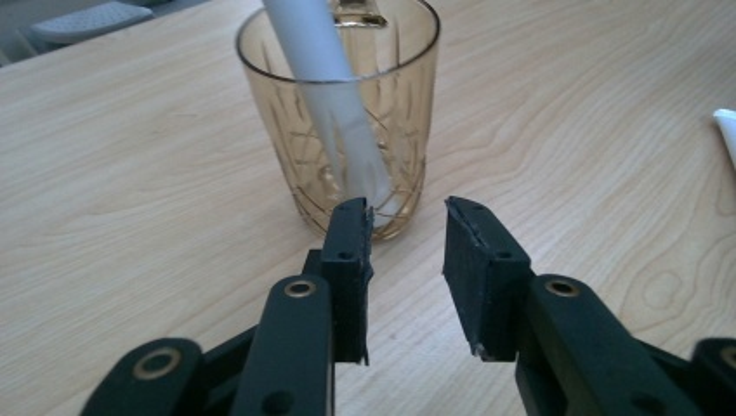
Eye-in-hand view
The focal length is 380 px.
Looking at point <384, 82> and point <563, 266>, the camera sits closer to point <384, 82>.
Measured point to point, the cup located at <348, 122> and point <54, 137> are 25.8 cm apart.
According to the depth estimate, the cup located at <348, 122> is 13.6 cm from the camera.
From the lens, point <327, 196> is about 17.2 cm away.
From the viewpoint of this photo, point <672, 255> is 18.7 cm away.
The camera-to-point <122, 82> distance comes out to 31.2 cm.
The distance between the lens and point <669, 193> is 21.1 cm.
